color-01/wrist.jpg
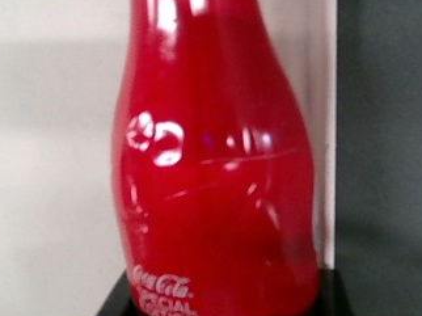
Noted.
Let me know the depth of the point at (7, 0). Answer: 190 mm or so.
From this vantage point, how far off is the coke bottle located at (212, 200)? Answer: The camera is 115 mm from the coke bottle located at (212, 200).
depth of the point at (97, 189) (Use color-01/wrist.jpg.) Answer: The camera is 200 mm from the point at (97, 189).
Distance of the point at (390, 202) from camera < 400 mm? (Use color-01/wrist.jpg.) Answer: Yes
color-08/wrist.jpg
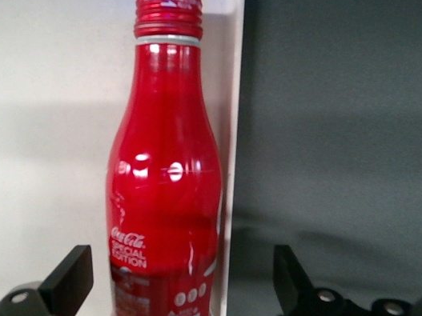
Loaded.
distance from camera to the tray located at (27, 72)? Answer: It's about 178 mm away.
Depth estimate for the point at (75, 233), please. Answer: It's 194 mm away.
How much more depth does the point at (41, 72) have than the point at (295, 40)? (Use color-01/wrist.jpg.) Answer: Approximately 28 mm.
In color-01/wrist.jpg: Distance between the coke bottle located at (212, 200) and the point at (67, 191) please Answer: That's roughly 105 mm.
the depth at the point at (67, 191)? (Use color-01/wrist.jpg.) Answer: 204 mm, roughly.
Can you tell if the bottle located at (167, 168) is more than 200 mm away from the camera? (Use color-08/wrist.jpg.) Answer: No
